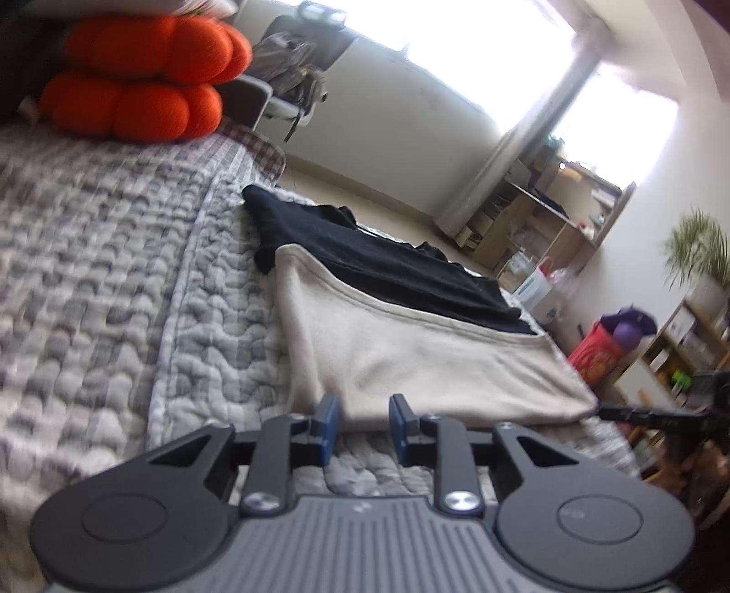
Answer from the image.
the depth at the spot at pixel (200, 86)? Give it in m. 0.451 m
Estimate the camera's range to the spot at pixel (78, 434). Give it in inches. 4.4 in
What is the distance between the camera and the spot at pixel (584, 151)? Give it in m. 2.136 m
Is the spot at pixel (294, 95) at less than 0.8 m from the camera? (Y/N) N
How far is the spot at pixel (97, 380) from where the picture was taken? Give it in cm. 14.0 cm
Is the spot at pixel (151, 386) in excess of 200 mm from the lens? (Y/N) N
